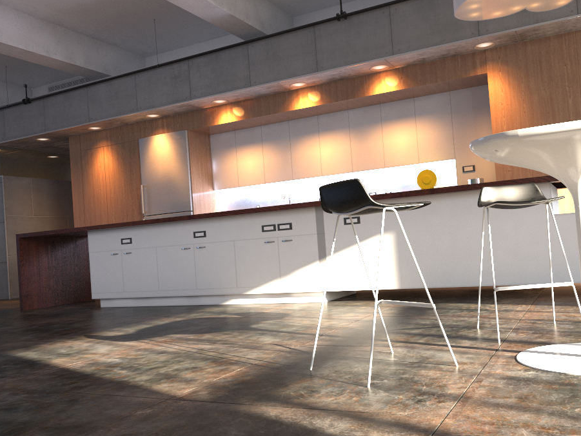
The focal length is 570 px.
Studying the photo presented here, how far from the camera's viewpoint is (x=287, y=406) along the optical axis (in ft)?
6.65

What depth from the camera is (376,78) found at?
7.39m

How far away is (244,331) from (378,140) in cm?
466

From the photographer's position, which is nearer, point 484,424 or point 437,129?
point 484,424

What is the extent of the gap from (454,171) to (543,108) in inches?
60.7

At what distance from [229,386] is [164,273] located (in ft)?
13.4

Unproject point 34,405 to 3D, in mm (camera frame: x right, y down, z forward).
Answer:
(-1040, 763, 2360)

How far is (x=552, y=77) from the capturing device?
637 cm

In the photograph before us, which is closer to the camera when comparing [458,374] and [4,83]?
[458,374]

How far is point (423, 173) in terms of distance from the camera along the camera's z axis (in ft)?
24.3

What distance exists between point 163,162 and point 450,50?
4.63 metres

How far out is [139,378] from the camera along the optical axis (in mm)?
2698

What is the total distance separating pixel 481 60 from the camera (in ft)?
22.2

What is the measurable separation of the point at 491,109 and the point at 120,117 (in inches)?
214

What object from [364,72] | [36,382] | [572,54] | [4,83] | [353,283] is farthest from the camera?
[4,83]

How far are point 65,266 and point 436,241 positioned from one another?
5247 millimetres

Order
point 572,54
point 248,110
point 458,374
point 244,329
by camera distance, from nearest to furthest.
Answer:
point 458,374, point 244,329, point 572,54, point 248,110

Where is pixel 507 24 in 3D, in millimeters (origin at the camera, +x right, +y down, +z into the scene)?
(2356, -2102, 6151)

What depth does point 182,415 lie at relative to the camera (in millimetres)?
2035

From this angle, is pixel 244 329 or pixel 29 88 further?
pixel 29 88

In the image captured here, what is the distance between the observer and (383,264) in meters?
5.12

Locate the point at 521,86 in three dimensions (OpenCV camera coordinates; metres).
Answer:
(2.68, -1.52, 6.52)

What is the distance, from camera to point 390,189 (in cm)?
810
